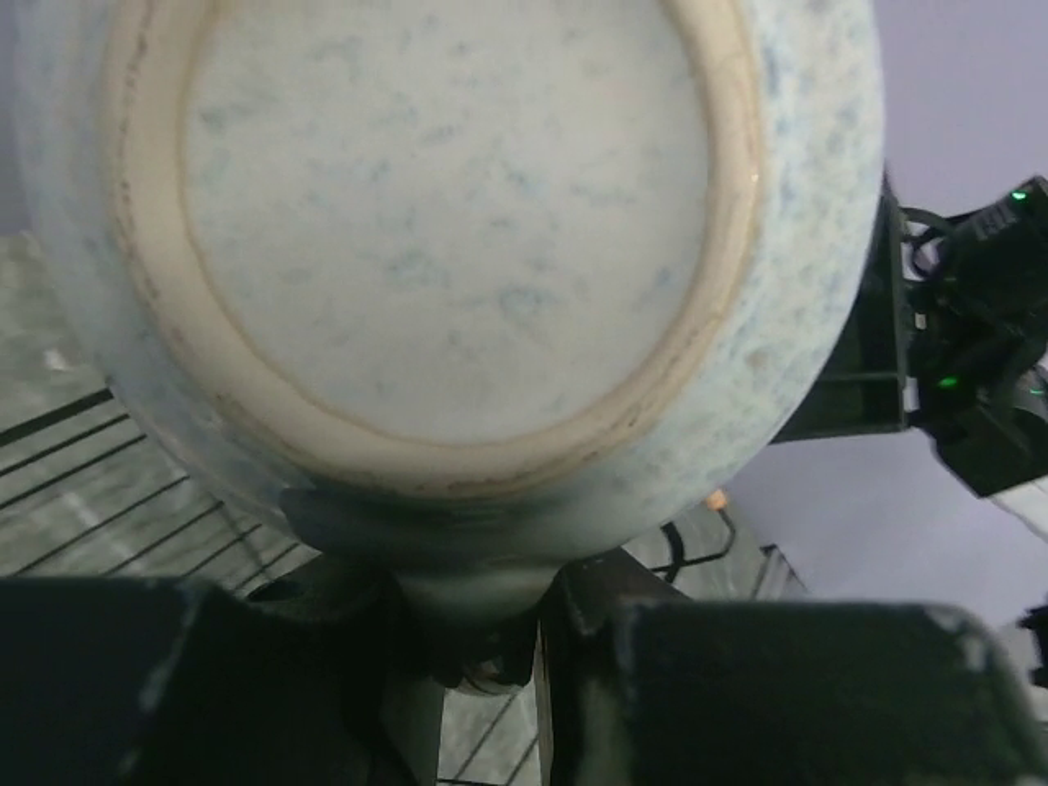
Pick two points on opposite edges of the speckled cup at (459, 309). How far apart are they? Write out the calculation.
Physical size ≈ 8.5 cm
Edges: (66, 309), (849, 309)
Apparent size = 849 - 66 = 783 px
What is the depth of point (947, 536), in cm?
80.9
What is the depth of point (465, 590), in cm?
8.2
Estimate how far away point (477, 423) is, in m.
0.062
